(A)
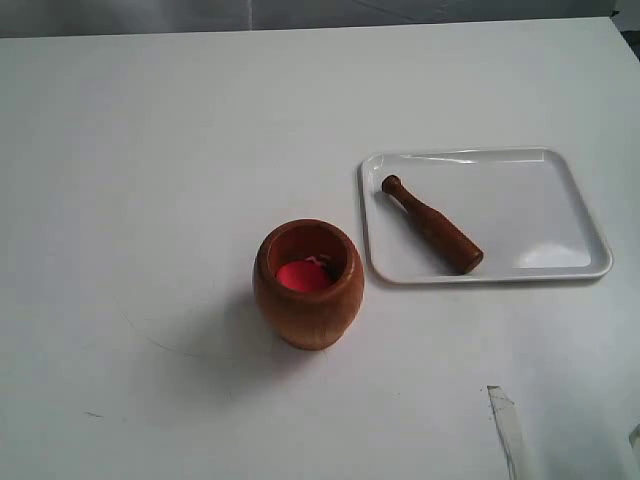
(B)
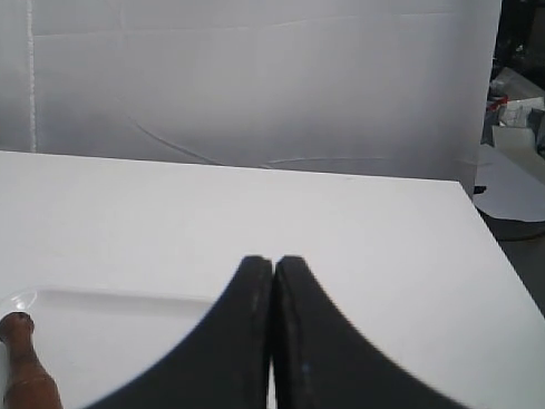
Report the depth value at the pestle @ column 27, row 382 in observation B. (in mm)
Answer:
344 mm
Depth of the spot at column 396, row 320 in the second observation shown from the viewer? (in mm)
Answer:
468 mm
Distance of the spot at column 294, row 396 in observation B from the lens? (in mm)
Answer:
70 mm
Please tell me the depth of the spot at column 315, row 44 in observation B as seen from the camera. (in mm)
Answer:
755 mm
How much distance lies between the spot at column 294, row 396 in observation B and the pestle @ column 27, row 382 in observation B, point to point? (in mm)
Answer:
325 mm
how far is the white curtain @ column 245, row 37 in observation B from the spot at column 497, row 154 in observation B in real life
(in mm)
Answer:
756 mm
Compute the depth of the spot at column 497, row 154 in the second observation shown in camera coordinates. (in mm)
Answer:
1260 mm
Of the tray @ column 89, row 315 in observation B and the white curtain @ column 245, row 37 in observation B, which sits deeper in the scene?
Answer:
The white curtain
